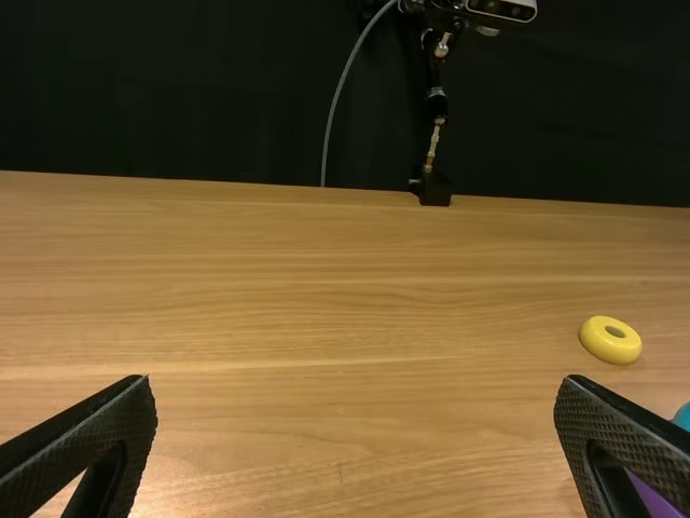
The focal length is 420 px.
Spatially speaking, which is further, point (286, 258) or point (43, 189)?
point (43, 189)

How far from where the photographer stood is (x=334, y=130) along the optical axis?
64.0cm

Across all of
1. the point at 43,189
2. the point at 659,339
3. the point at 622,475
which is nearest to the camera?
the point at 622,475

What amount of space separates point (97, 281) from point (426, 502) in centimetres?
31.5

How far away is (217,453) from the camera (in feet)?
0.804

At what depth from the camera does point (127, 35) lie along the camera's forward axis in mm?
541

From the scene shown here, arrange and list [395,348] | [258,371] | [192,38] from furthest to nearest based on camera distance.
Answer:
[192,38]
[395,348]
[258,371]

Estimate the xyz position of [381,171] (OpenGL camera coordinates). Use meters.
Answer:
(0.052, 0.138, -0.680)

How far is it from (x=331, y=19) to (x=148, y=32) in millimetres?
241

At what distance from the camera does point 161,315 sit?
1.114ft

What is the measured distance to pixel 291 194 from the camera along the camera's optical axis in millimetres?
582

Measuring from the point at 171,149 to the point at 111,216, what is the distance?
0.628 ft

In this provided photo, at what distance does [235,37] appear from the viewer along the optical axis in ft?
1.842

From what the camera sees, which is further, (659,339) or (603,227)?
(603,227)

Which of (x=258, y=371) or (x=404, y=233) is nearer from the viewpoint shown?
(x=258, y=371)

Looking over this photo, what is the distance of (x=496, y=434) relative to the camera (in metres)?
0.284

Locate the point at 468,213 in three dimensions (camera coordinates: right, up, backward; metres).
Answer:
(0.174, 0.064, -0.611)

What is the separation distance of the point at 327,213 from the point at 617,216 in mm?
491

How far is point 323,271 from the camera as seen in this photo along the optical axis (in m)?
0.428

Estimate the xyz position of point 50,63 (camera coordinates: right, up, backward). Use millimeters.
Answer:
(-389, 253, -544)

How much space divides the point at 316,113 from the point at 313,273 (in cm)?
30.7

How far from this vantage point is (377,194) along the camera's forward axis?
0.626 metres

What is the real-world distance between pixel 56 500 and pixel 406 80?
64.9 cm
